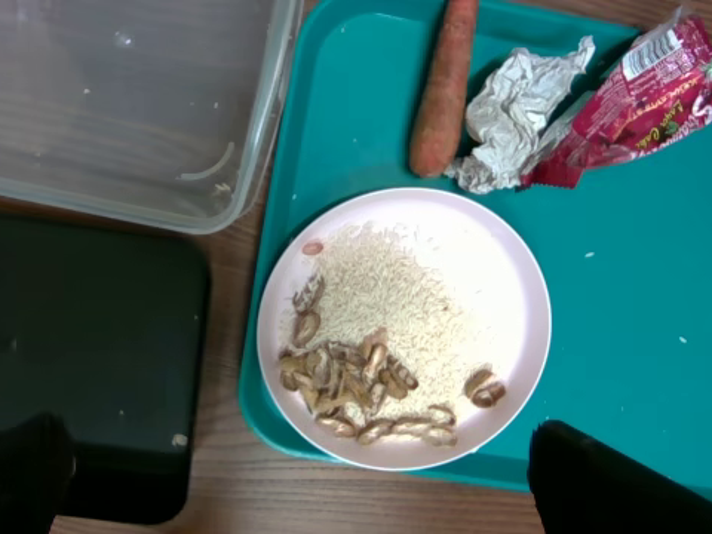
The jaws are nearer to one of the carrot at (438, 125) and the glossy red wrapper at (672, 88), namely the carrot.
